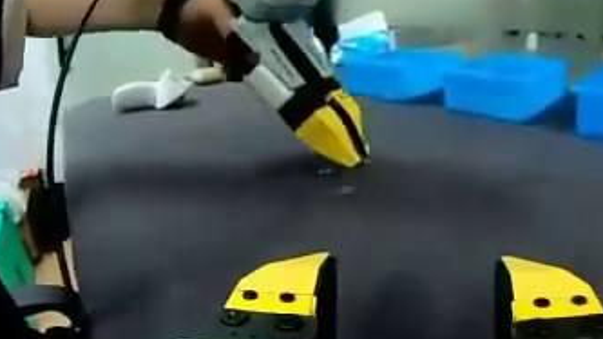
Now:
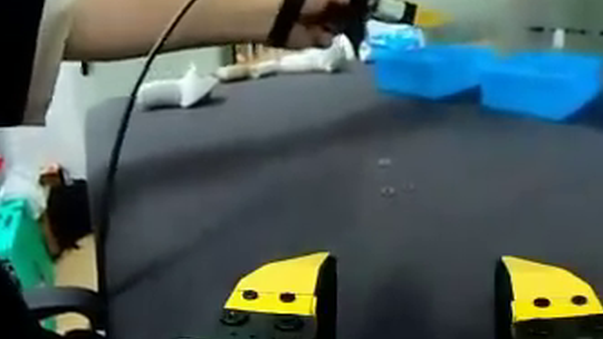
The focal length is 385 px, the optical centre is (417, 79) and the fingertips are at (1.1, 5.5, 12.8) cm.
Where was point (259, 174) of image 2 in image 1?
[235, 177]
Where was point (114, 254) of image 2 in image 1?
[90, 258]
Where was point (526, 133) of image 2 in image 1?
[489, 135]
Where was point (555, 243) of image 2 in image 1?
[536, 243]
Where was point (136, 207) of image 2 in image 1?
[113, 209]
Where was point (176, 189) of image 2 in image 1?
[151, 190]
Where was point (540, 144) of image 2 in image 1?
[504, 145]
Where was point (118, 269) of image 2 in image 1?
[96, 268]
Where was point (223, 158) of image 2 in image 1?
[198, 160]
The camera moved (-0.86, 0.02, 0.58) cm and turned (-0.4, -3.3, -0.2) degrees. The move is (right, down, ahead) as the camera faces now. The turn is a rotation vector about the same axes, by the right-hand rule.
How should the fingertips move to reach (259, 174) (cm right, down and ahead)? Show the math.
In image 1: (235, 177)
Lens distortion: too large to triangulate
Depth by eye ≈ 28.4 cm
Right of the camera ≈ -12.7 cm
Down from the camera ≈ 7.6 cm
Offset = (right, down, depth) - fingertips = (-12.7, 7.6, 28.4) - (1.1, 5.5, 12.8) = (-13.8, 2.1, 15.6) cm
If I closed now, would that point be between the fingertips? no
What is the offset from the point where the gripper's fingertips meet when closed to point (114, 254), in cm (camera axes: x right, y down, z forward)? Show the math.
In image 1: (90, 258)
Lens distortion: too large to triangulate
Depth by eye ≈ 15.7 cm
Right of the camera ≈ -18.0 cm
Down from the camera ≈ 10.4 cm
Offset = (right, down, depth) - fingertips = (-18.0, 10.4, 15.7) - (1.1, 5.5, 12.8) = (-19.1, 4.9, 2.9) cm
If I closed now, would that point be between the fingertips? no
